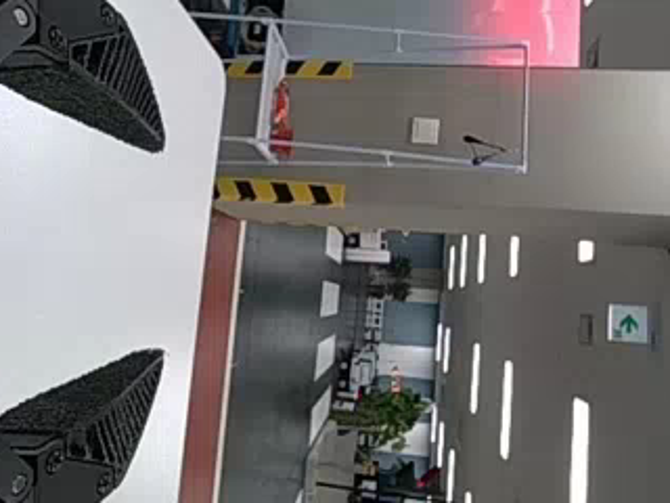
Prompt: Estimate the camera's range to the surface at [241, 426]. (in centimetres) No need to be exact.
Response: 345cm.

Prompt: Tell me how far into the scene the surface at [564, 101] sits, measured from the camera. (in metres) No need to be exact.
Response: 2.06m.

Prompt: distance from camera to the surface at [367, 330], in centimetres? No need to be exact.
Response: 1291cm.

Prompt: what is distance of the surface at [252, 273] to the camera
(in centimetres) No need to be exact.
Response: 351cm.

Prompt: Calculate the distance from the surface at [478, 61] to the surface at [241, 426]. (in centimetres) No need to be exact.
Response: 294cm.

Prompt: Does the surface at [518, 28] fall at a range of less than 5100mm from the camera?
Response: Yes.

